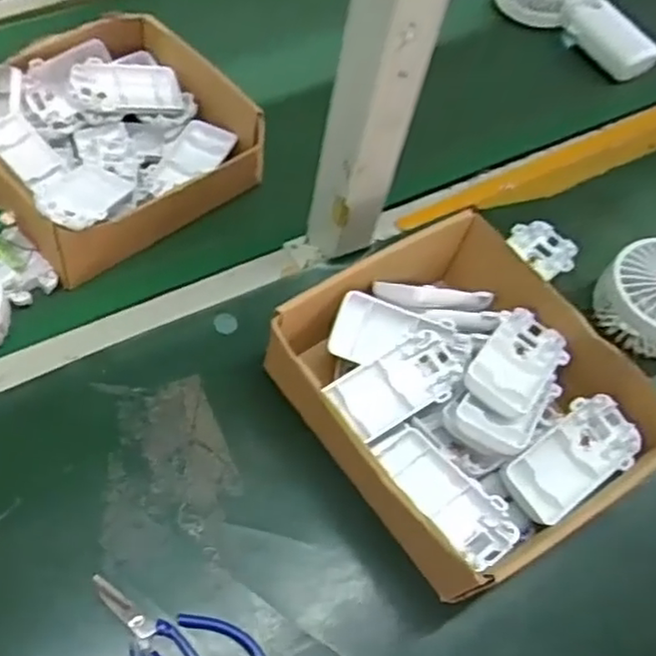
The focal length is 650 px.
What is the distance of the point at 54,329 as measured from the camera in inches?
19.49

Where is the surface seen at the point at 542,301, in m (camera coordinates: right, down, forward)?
(0.144, -0.012, 0.509)

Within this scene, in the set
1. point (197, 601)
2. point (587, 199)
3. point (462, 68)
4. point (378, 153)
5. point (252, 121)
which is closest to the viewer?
point (197, 601)

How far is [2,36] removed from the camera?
0.707 metres

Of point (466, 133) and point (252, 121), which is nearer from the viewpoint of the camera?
point (252, 121)

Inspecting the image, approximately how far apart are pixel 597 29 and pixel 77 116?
0.499m

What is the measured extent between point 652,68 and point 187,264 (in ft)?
1.613

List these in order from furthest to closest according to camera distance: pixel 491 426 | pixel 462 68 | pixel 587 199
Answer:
1. pixel 462 68
2. pixel 587 199
3. pixel 491 426

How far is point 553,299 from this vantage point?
0.504 metres

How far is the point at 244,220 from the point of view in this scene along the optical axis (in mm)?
586

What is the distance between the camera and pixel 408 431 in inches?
17.34

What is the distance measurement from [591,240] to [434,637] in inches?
13.51

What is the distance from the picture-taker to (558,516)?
0.424 meters

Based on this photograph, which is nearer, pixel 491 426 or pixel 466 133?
pixel 491 426

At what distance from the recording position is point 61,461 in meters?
0.422

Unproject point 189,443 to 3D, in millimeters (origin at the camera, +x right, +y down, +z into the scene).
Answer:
(-97, 81, 443)

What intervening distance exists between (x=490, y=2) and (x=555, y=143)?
0.225 m

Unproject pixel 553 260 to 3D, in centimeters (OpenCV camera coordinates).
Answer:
(17.0, -4.5, 58.0)

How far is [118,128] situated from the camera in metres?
0.591

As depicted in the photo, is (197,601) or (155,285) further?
(155,285)

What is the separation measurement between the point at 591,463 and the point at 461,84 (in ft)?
1.402

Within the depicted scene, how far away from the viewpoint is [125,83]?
0.599m

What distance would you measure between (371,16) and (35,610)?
1.338 ft
